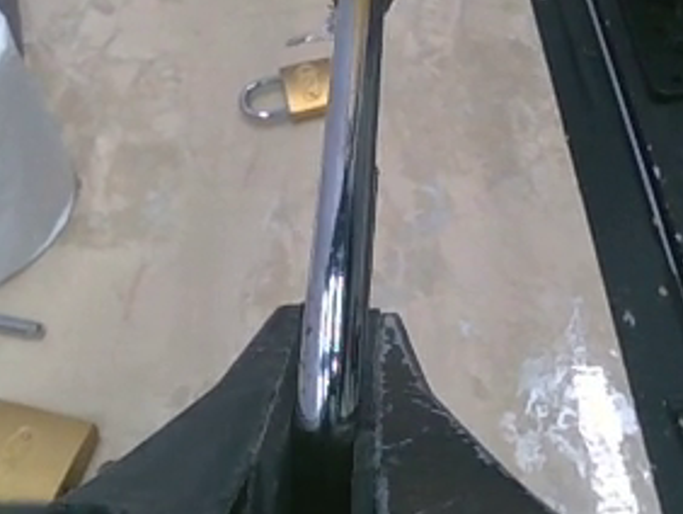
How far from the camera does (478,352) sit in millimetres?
446

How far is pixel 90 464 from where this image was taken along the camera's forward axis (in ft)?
1.423

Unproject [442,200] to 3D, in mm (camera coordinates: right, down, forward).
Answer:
(53, -31, 497)

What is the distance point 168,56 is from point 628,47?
0.276 m

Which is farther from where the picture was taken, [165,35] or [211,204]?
[165,35]

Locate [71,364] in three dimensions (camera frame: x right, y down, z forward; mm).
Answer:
(-128, 51, 463)

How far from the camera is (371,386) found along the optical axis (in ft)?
0.361

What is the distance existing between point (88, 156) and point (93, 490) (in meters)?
0.474

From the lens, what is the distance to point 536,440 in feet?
1.381

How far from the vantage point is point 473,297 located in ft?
1.519

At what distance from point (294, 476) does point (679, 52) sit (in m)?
0.482

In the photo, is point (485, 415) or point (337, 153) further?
point (485, 415)

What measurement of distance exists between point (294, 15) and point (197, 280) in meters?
0.196

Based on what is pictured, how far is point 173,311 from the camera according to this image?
47.4 centimetres

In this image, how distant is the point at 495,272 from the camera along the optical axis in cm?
46.9

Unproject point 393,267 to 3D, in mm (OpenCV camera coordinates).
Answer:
(26, 5, 476)

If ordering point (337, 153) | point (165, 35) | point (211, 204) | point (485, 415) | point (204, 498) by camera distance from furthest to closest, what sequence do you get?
point (165, 35), point (211, 204), point (485, 415), point (337, 153), point (204, 498)

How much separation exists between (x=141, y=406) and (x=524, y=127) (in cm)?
25.0

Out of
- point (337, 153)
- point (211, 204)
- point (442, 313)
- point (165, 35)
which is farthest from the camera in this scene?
point (165, 35)

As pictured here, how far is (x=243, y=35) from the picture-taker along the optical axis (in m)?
0.578

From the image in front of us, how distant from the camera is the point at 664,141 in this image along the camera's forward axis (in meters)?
0.498

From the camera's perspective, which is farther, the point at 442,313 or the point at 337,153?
the point at 442,313

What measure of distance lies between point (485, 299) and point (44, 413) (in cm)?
21.0
